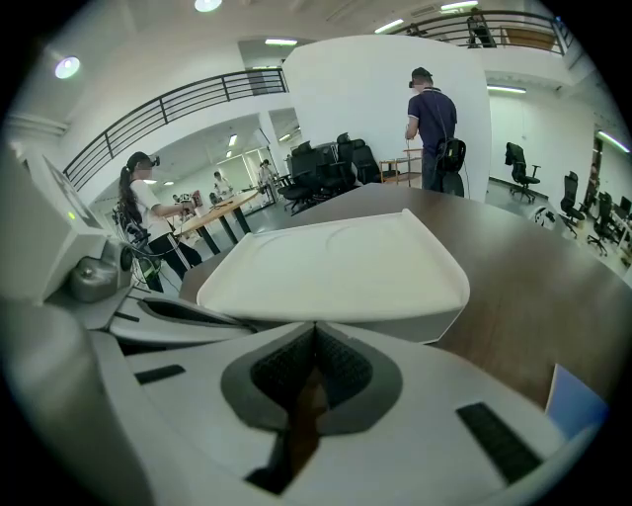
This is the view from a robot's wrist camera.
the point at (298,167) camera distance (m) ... 2.5
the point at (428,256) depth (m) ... 0.1
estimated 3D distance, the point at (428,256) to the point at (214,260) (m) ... 0.5
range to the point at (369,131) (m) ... 2.1
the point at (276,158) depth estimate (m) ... 3.1
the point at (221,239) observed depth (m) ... 2.9
